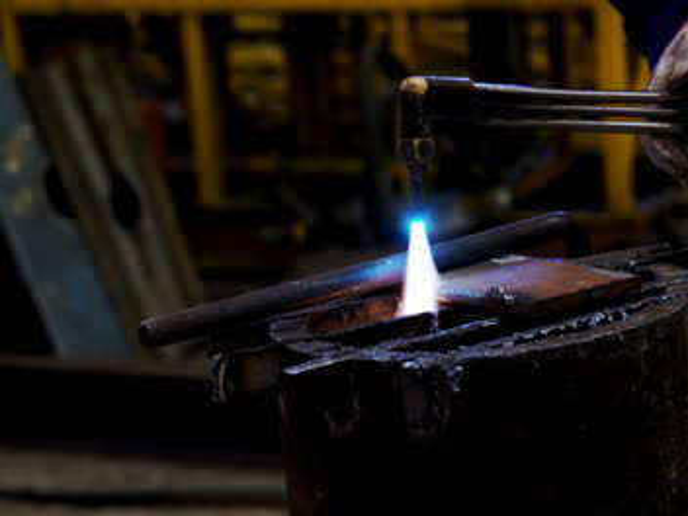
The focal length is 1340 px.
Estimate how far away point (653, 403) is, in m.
0.94
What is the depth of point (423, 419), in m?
0.89
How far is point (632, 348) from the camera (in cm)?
92.6
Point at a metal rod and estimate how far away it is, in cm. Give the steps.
Position in the image: (358, 278)
Edges: (139, 333), (577, 223)
Span in pixels = √((577 − 139)² + (333 − 223)²) = 452 px
Physical span ≈ 36.0 cm
Depth = focal length × physical span / span in pixels = 1340 × 36.0 / 452 = 106.7 cm
